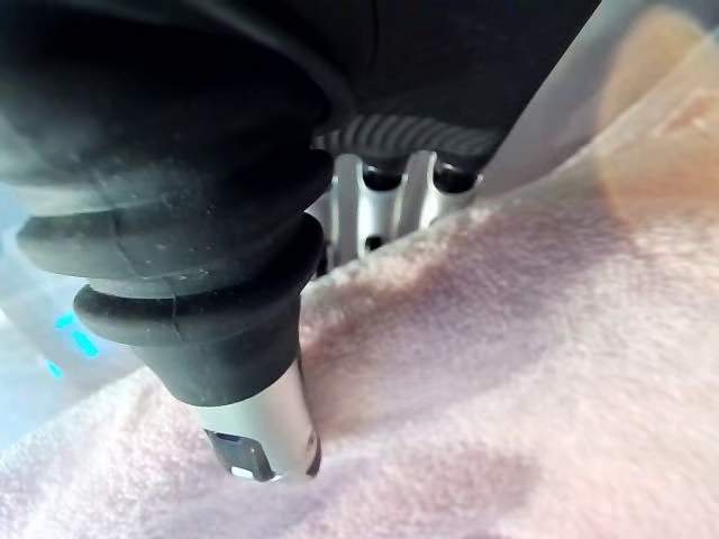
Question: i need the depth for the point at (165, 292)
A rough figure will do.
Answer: 6cm.

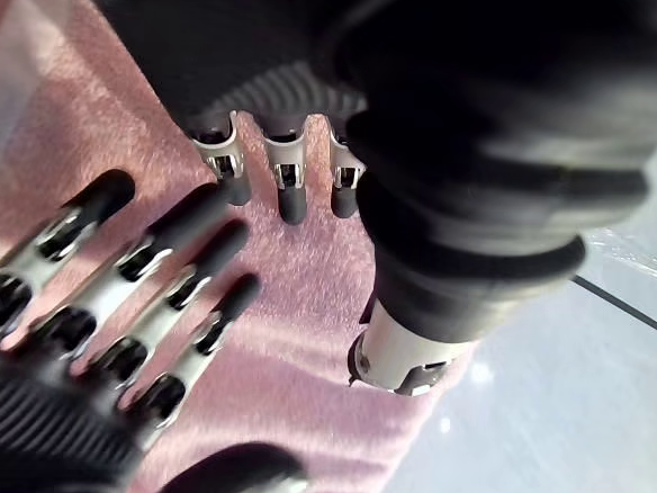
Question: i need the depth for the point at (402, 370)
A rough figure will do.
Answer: 11cm.

